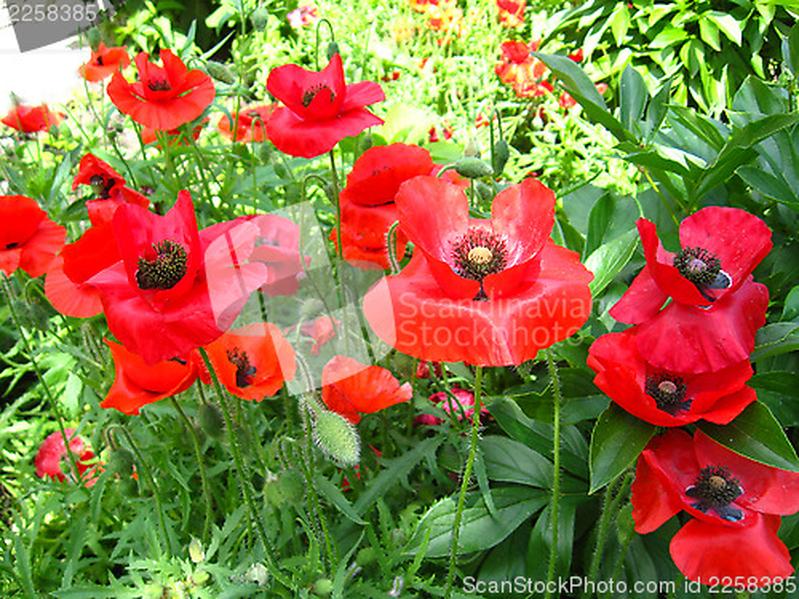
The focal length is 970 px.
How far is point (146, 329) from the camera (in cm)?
31.7
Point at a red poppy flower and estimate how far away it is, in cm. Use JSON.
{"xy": [480, 278], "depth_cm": 34.7}
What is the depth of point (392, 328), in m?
0.320
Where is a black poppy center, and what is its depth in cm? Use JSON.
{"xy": [716, 492], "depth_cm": 37.4}
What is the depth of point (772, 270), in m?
0.488
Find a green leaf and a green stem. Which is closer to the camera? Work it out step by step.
Green leaf: pixel (477, 521), depth ≈ 44.4 cm
Green stem: pixel (245, 475), depth ≈ 37.2 cm
Comparison: 37.2 < 44.4
Answer: green stem
